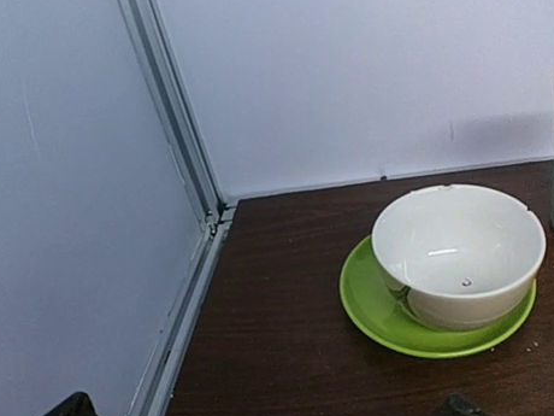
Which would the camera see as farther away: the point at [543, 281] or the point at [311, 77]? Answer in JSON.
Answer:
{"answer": "point at [311, 77]"}
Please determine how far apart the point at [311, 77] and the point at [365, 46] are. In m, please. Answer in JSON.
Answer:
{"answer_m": 0.071}
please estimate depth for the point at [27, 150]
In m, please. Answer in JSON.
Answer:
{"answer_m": 0.241}
